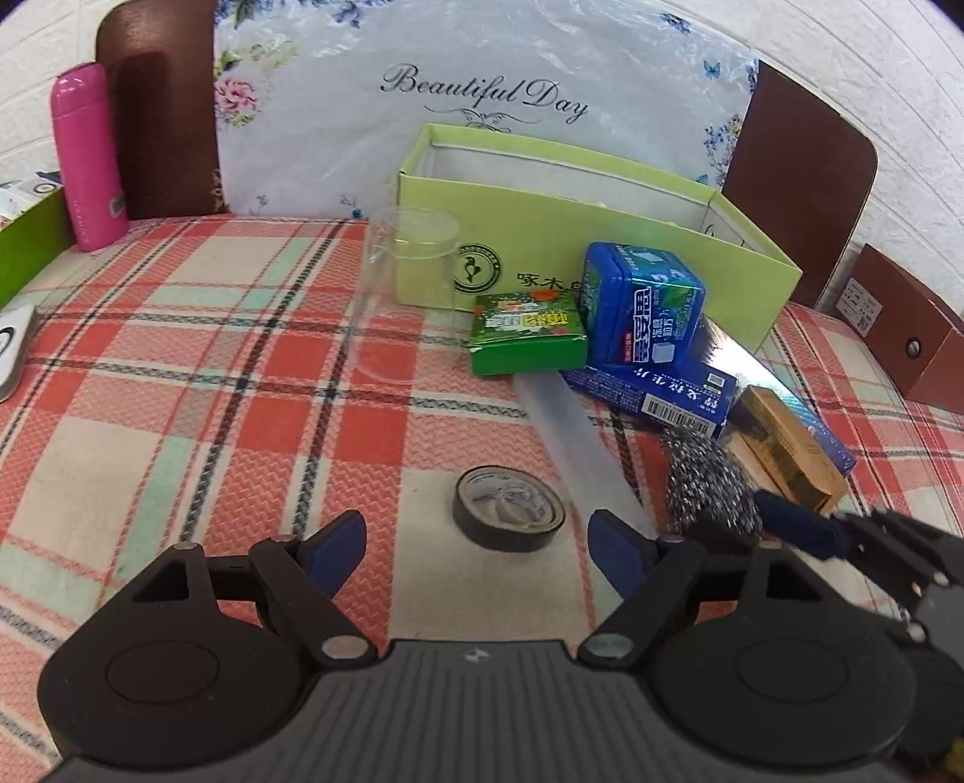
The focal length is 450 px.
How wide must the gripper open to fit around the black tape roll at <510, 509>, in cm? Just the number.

4.6

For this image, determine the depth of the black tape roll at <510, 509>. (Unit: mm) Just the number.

175

